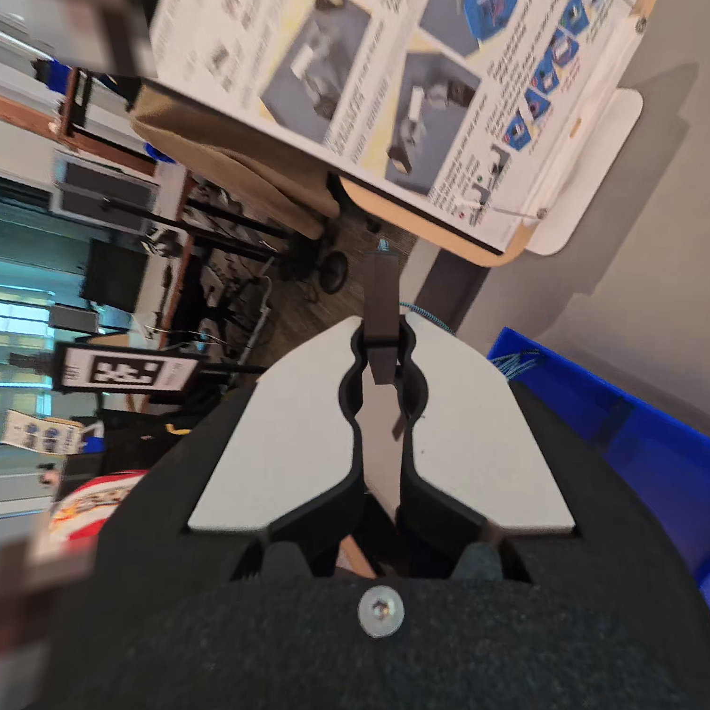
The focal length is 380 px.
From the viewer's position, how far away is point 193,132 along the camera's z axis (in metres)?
1.319

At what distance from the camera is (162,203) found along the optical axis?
2242mm

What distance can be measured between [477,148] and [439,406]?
39.5 cm

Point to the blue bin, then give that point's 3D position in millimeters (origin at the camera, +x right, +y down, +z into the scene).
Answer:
[669, 458], at (348, 113, 391)

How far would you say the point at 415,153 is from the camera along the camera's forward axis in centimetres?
38.6

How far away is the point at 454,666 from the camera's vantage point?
0.145ft

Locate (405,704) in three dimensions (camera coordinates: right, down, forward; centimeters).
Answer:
(0.6, 3.8, 4.2)

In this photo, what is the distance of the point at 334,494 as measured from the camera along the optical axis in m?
0.069

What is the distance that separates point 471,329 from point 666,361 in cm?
26.5

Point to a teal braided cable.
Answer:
[422,312]

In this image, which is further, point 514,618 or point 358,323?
point 358,323

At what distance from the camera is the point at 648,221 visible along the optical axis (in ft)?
1.396

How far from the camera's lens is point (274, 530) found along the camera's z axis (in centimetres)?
6.5

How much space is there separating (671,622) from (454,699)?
1.28 inches

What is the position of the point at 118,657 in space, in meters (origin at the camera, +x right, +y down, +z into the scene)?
(-0.028, 0.036, 0.049)

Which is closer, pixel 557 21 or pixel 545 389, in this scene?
pixel 557 21

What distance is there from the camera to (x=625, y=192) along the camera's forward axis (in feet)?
1.471

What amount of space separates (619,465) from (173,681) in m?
0.517

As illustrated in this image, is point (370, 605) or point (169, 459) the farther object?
point (169, 459)
